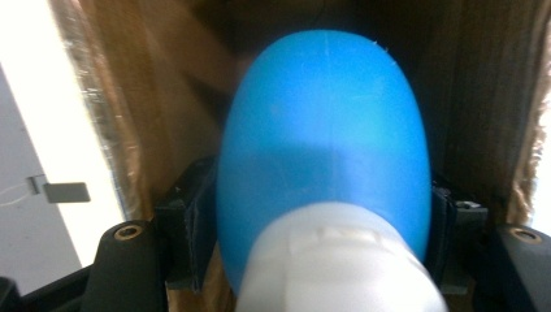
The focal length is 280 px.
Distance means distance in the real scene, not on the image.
### how far apart the spot at (31,155) and the spot at (246,30)
A rough figure will do. Say it as you would aloud.
Twenty-five centimetres.

### What's the 3D distance the spot at (161,168) to the spot at (454,260)? A rough figure will do. Say it as you would aloud.
Eight centimetres.

### Estimate the camera's range to the spot at (31,155). A rough figure will do. Say it as you would aloud.
Twenty-eight centimetres.

### The spot at (454,260) — depth? A rough figure will do. Say it as you would aloud.
Seven centimetres.

### How far does the camera sit from the spot at (161,168)? A rough figure will do. Say it as you would aloud.
Seven centimetres.

### What's the range from the camera to the spot at (124,77)? A rough figure will do. Say it as you would aloud.
Seven centimetres.

### How much further away from here is the spot at (246,30) than the spot at (126,177)? A rough figure will do. Say it as you would aloud.
Thirteen centimetres.

### In this picture, how far from the camera is the spot at (130,35)? A rough figure will do. Say it as you would aloud.
Eight centimetres.

